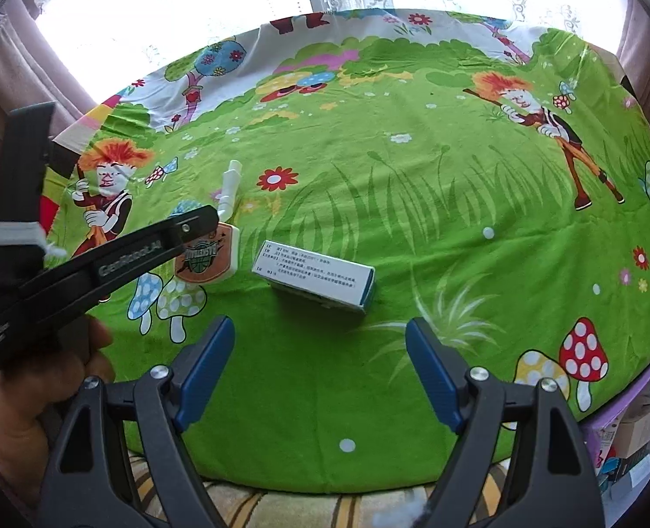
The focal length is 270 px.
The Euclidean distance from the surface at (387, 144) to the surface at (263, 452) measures 27.9 centimeters.
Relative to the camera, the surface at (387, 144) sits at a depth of 23.3 centimeters.
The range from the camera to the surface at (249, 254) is 21.1 centimeters.
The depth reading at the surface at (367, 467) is 13.2 centimeters.
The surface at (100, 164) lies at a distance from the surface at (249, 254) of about 32.0 centimeters.
